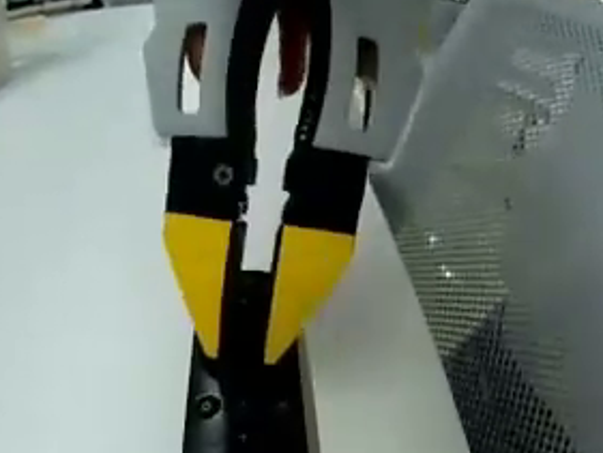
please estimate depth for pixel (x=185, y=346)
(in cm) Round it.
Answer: ~17 cm.
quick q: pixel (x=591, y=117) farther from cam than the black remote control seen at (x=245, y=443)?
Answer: Yes.
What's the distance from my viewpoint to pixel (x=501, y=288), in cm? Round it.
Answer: ~22 cm.
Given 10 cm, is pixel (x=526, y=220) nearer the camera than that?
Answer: No.
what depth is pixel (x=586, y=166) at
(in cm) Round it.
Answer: ~19 cm.
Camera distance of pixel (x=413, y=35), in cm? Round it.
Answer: ~12 cm.
